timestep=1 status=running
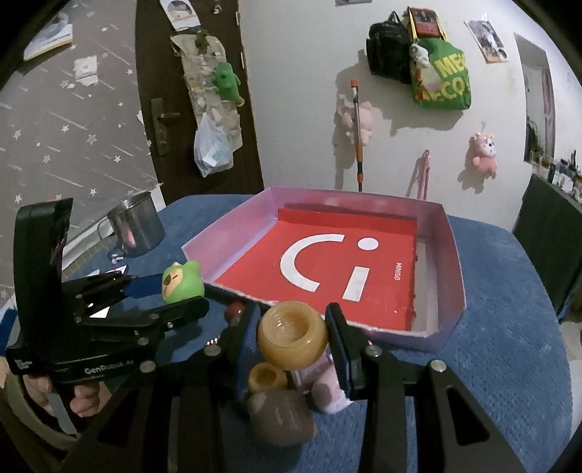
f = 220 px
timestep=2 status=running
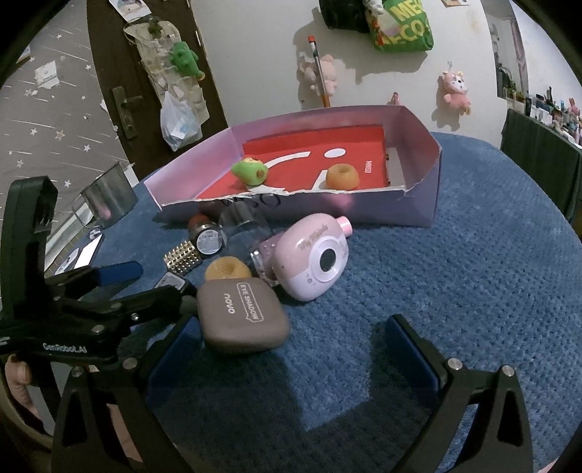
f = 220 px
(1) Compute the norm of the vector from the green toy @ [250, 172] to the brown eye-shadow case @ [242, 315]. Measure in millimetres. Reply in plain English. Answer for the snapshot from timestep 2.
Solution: The vector from the green toy @ [250, 172] to the brown eye-shadow case @ [242, 315] has a length of 202 mm.
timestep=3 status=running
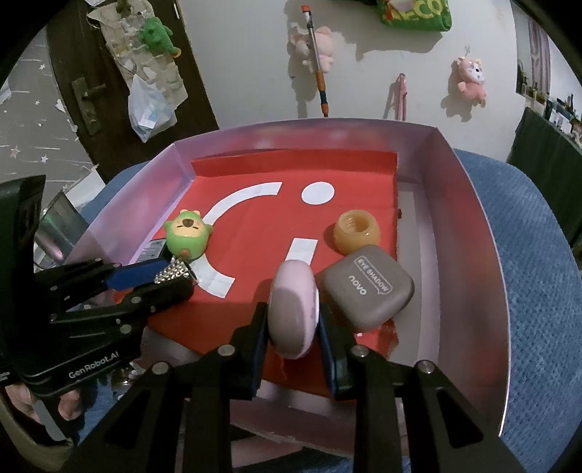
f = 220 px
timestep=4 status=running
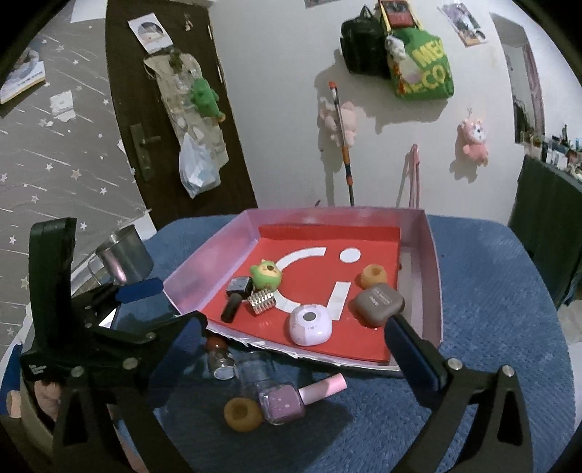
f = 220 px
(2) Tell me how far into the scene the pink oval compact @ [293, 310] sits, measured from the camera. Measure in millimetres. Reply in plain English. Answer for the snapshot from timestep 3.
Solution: The estimated depth of the pink oval compact @ [293, 310] from the camera is 96 mm.
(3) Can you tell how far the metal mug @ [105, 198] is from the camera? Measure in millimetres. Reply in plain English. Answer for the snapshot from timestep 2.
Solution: The metal mug @ [105, 198] appears at a camera distance of 335 mm.
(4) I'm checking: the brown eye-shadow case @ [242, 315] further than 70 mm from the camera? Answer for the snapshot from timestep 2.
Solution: Yes
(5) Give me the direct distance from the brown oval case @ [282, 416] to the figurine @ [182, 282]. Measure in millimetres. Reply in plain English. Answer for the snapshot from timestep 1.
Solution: The segment joining the brown oval case @ [282, 416] and the figurine @ [182, 282] has a length of 128 mm.
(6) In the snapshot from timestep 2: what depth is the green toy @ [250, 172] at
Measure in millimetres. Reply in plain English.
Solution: The z-distance from the camera to the green toy @ [250, 172] is 264 mm.
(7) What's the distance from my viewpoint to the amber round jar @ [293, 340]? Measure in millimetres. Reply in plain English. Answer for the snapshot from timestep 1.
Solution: The amber round jar @ [293, 340] has a depth from the camera of 105 mm.
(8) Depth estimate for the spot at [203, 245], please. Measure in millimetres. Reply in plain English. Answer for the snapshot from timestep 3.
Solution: The camera is separated from the spot at [203, 245] by 182 mm.
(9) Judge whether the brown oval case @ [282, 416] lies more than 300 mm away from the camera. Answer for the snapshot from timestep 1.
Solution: No
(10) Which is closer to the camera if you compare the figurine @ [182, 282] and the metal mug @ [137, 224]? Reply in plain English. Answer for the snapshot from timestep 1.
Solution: Looking at the figurine @ [182, 282] and the metal mug @ [137, 224], what sits nearer the lens is the figurine.
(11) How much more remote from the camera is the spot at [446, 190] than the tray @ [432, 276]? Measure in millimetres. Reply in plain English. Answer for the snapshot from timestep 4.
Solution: From the viewpoint, the spot at [446, 190] is farther than the tray @ [432, 276] by approximately 835 mm.
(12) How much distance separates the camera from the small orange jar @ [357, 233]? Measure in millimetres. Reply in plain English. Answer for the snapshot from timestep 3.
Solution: From the lens, the small orange jar @ [357, 233] is about 150 mm away.
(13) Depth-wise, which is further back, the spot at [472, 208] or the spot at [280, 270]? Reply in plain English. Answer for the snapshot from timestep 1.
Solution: In terms of distance to the camera, between the spot at [472, 208] and the spot at [280, 270] the larger belongs to the spot at [472, 208].
